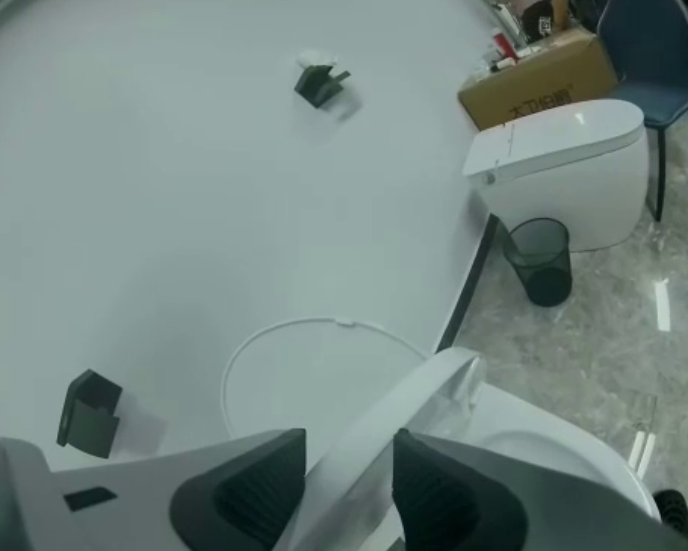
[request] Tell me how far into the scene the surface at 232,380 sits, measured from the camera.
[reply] 30 centimetres
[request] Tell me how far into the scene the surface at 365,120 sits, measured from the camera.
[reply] 76 centimetres
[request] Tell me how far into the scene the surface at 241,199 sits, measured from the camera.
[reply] 56 centimetres
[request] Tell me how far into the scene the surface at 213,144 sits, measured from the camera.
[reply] 53 centimetres
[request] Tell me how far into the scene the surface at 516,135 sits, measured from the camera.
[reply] 69 centimetres
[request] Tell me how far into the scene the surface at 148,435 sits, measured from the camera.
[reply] 38 centimetres
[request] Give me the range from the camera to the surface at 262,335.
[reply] 32 centimetres
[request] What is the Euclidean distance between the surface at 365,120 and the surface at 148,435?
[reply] 116 centimetres
